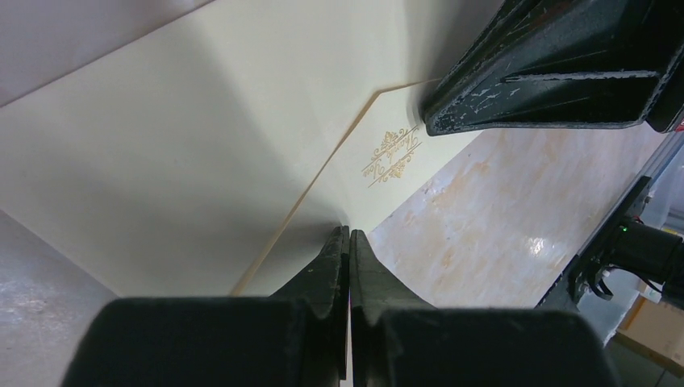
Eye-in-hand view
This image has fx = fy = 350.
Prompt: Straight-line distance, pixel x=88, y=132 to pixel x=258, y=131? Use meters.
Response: about 0.046 m

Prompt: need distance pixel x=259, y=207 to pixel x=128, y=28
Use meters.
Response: about 0.064 m

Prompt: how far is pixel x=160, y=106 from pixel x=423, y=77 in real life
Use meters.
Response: about 0.104 m

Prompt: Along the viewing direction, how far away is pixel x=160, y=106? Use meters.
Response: about 0.094 m

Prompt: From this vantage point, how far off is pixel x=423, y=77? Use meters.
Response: about 0.151 m

